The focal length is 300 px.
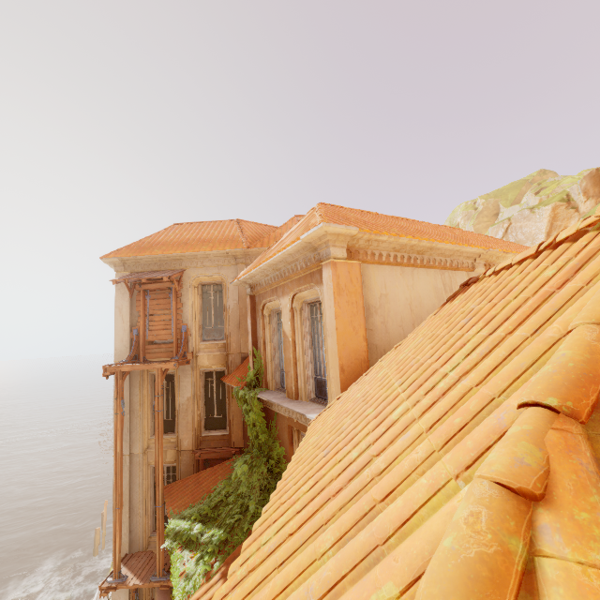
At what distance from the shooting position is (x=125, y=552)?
39.3 ft

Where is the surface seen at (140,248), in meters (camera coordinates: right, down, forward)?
(-7.16, -2.29, 13.43)

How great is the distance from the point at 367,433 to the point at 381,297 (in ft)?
16.5

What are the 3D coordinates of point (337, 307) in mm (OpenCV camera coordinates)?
(798, 148, 6309)

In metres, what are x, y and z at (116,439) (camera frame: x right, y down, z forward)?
(-6.83, 5.19, 11.19)

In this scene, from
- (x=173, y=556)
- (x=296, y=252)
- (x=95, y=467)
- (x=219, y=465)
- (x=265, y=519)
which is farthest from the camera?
(x=95, y=467)

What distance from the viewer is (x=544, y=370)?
110 centimetres

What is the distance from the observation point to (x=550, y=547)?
719 millimetres

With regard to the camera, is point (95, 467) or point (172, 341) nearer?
point (172, 341)

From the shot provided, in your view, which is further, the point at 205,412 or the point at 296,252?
the point at 205,412

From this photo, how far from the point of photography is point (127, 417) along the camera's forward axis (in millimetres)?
12594

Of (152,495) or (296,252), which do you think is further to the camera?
(152,495)

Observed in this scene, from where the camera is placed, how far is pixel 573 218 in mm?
16984

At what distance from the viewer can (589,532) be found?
0.71 m

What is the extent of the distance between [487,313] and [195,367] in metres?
12.5

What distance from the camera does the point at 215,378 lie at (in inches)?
520

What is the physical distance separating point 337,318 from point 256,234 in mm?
9657

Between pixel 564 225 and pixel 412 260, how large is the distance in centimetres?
1601

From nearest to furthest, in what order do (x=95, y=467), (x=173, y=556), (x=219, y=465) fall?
(x=173, y=556)
(x=219, y=465)
(x=95, y=467)

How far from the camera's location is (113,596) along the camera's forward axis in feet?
38.8

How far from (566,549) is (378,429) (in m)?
1.57

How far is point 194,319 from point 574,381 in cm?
1344

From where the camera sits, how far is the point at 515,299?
7.57ft
